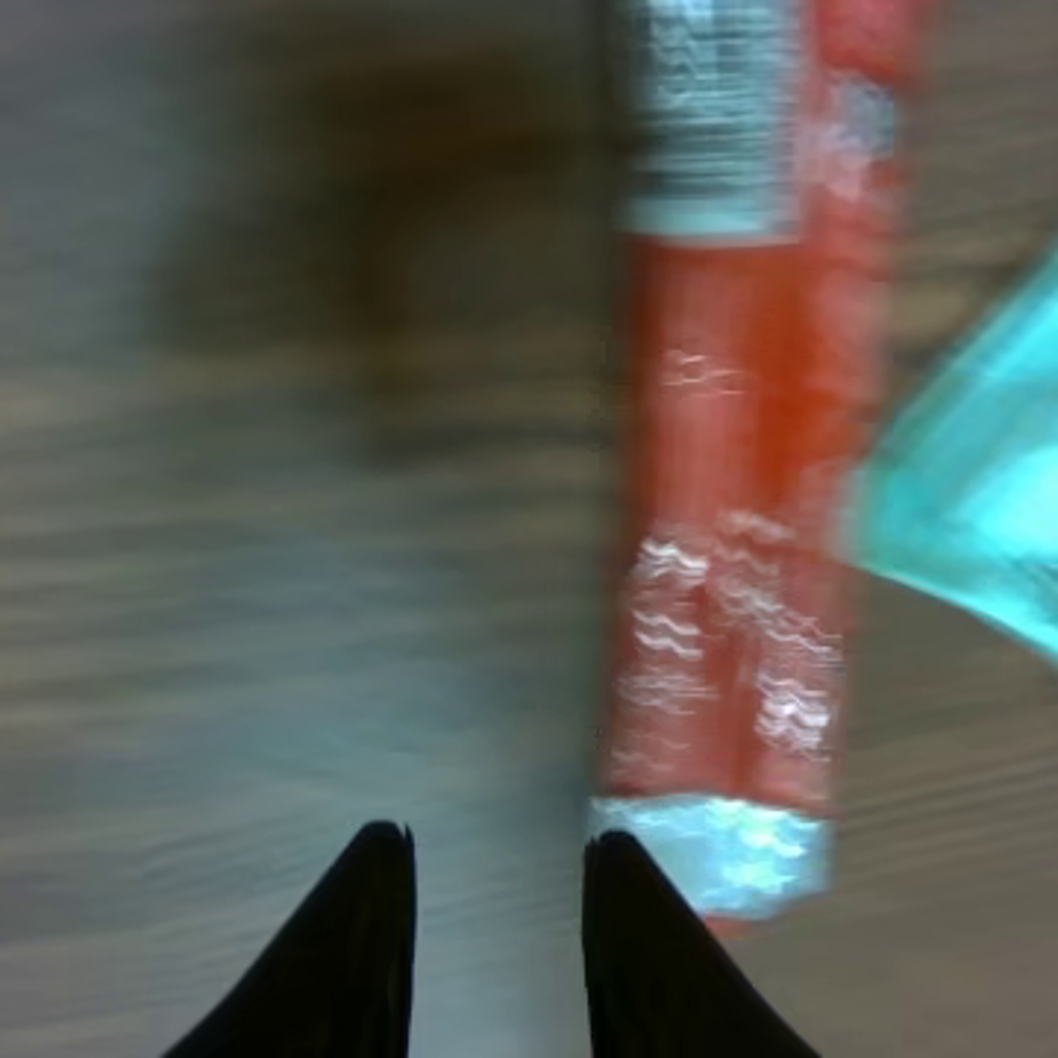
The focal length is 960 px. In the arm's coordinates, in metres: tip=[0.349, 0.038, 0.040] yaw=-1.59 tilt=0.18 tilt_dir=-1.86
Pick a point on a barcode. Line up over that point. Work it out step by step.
Barcode: pixel (730, 92)
Where the gripper would land: (453, 627)
Offset right in the image ≈ 0.033 m
Offset up in the image ≈ 0.070 m
Image right, in the arm's axes = (cos(yaw), sin(yaw)) = (cos(-1.59), sin(-1.59)) = (-0.019, -1.000)
Image up, in the arm's axes = (-sin(yaw), cos(yaw)) = (1.000, -0.019)
Move = offset right × image right + offset up × image up = 0.033 × (-0.019, -1.000) + 0.070 × (1.000, -0.019) = (0.069, -0.034) m
Goal = tip + move = (0.349, 0.038) + (0.069, -0.034) = (0.418, 0.004) m
Distance to move = √(0.069² + (-0.034)²) = 0.077 m
Lined up before the move (within 0.02 m)? 0.077 ≥ 0.02, so no
